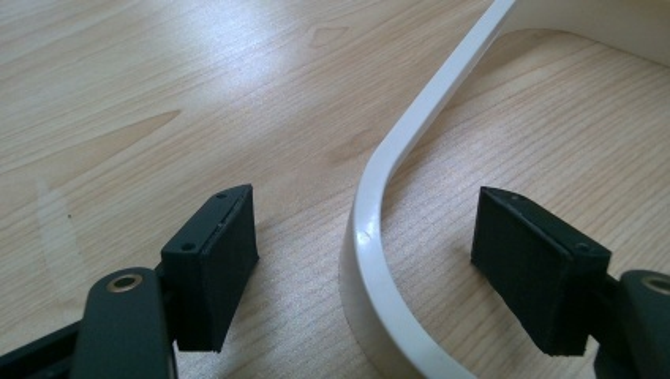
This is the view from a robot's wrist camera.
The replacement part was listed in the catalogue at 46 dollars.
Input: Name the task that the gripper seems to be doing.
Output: Grasping a curved white object
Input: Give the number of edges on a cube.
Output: 12 edges
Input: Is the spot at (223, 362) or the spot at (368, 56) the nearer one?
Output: the spot at (223, 362)
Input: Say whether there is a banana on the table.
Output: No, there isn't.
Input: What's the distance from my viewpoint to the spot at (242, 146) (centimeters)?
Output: roughly 12.7 cm
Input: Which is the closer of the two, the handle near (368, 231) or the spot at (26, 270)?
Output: the handle near (368, 231)
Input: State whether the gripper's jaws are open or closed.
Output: Open
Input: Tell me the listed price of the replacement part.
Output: The replacement part was listed at 46 dollars.
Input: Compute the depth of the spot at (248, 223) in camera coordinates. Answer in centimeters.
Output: roughly 8.8 cm
